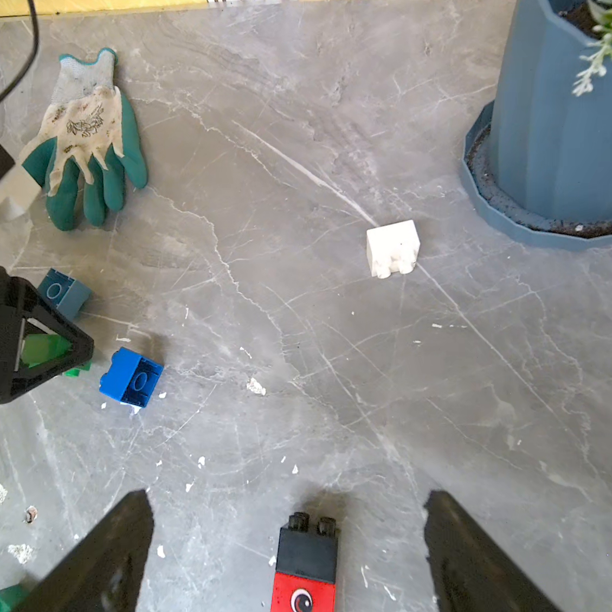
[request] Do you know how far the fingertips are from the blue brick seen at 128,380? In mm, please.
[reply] about 186 millimetres
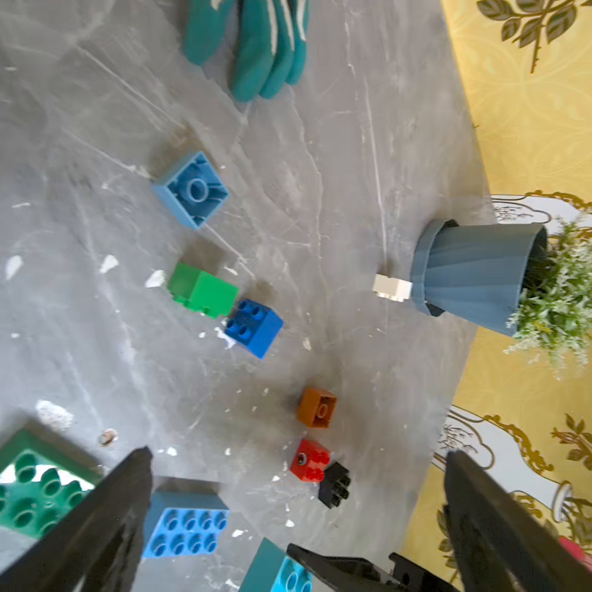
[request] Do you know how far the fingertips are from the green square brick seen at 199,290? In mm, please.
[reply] about 134 millimetres
